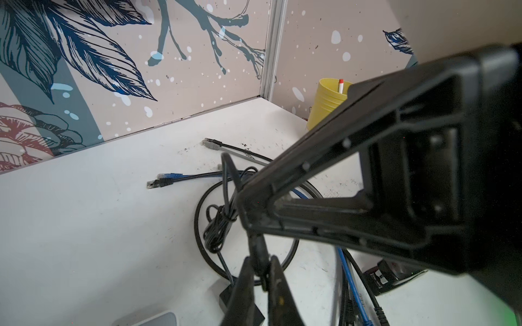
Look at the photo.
the black plug located at (258, 251) depth from viewpoint - 3.4 inches
left-right and up-down from the gripper's centerline to the black plug located at (258, 251) - 0.0 inches right, 0.5 inches up
